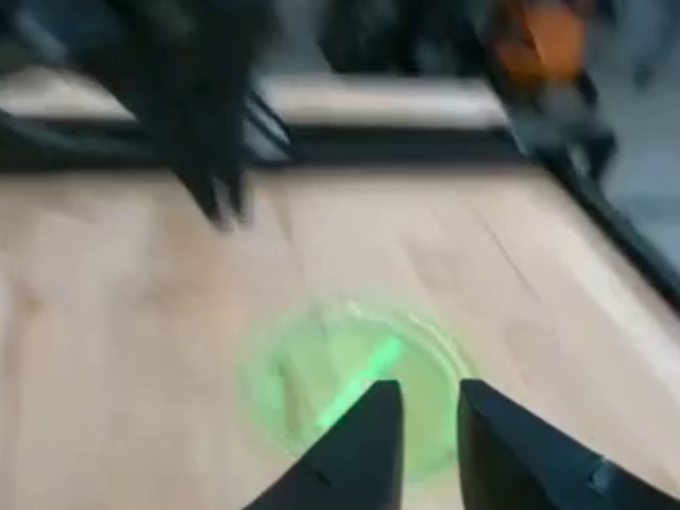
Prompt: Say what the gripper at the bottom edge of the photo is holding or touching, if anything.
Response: The gripper's jaws are open and don't appear to be holding anything.

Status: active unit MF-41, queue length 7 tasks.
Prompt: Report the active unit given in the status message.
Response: MF-41

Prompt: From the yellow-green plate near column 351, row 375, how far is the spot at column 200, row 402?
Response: 9.6 centimeters

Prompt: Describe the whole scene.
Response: A blurry view looks over a pale wooden tabletop with a round, see-through dish on it and a bright strip across the dish. Two dark gripper fingers reach in from the bottom edge, and another dark, pointed gripper-like tool hangs at the upper left. Dark bars run along the table's edges, with a blurry background beyond.

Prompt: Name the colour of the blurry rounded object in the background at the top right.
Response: It is orange.

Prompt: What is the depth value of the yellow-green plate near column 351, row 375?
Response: 40.7 centimeters

